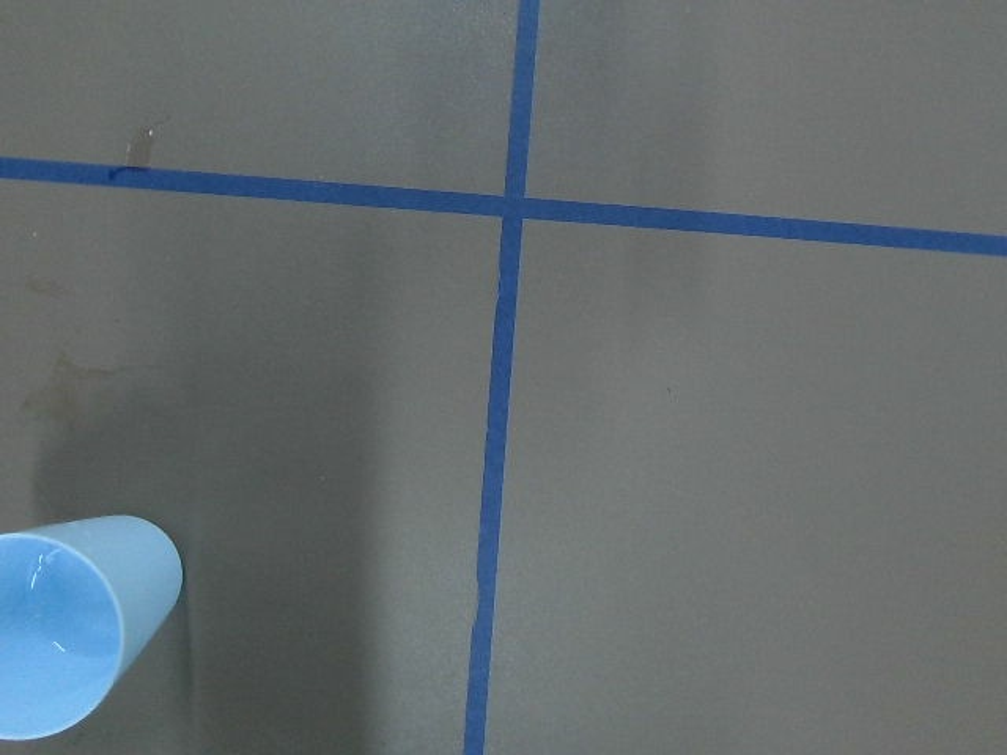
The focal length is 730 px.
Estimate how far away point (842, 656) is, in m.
0.374
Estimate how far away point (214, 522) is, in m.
0.355
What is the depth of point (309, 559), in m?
0.358
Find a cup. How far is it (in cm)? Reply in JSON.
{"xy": [71, 645], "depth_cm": 33.3}
